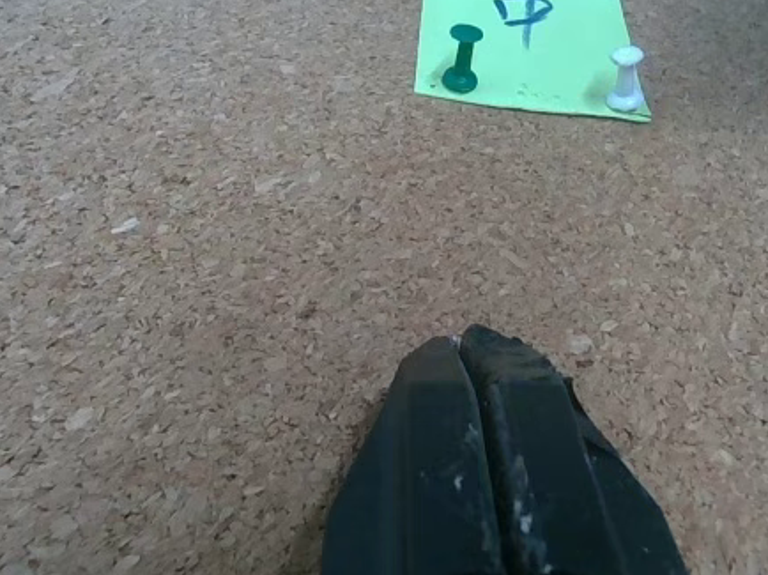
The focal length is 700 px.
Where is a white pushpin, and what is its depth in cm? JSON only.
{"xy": [623, 82], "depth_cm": 14.7}
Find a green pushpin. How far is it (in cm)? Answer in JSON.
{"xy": [462, 59], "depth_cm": 14.5}
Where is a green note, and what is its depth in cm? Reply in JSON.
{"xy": [522, 22], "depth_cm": 17.0}
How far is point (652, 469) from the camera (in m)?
0.099
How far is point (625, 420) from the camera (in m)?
0.104
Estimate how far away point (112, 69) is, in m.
0.140
